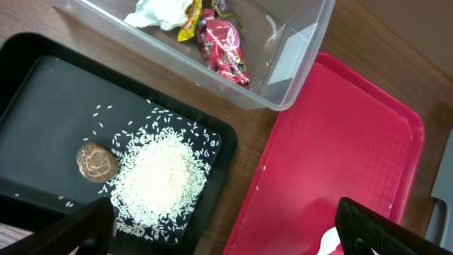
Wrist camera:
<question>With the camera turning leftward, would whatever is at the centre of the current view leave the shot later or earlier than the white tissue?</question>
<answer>earlier</answer>
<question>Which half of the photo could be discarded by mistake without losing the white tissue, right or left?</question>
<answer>right</answer>
